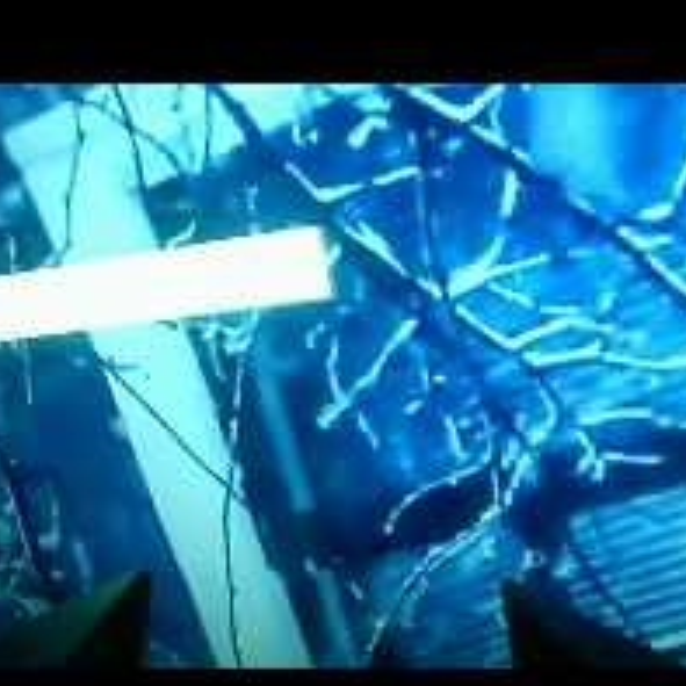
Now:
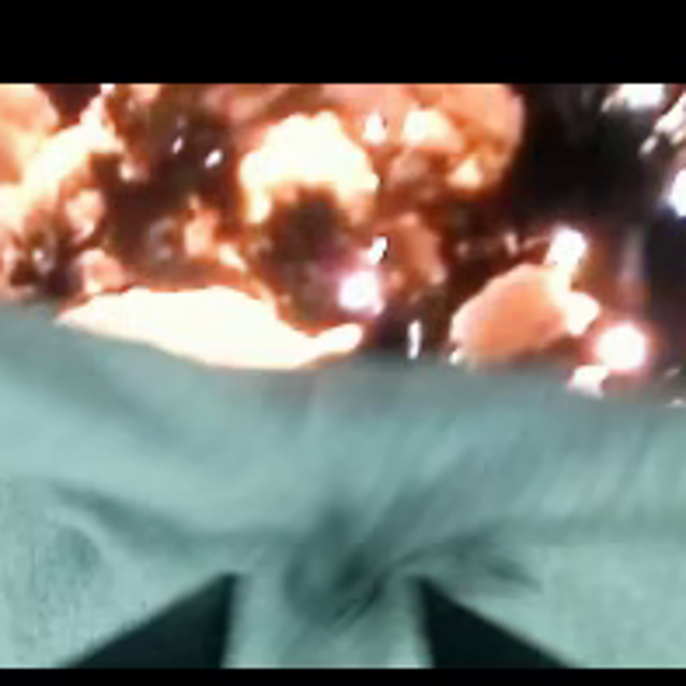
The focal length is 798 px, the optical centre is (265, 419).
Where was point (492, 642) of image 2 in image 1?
on the gripper
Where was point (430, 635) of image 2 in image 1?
on the gripper
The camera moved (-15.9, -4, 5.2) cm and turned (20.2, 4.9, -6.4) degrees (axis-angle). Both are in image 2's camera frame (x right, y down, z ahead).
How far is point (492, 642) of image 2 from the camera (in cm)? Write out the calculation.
Match in image 1: it moves with the camera, so can't triangulate
Depth: about 12.7 cm
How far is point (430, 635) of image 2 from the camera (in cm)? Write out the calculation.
Match in image 1: it moves with the camera, so can't triangulate
Depth: about 14.5 cm
